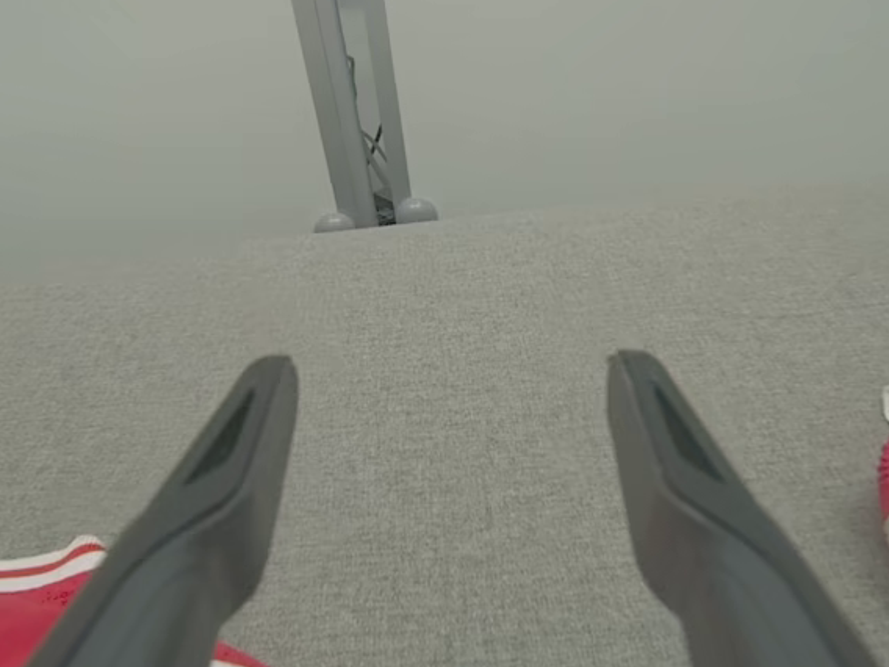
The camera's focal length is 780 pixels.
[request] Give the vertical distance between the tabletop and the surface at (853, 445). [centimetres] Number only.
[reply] 0.0
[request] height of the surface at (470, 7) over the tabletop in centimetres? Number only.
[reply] 5.4
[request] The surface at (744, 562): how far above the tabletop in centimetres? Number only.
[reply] 11.2
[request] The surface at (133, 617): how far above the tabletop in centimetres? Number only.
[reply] 11.9
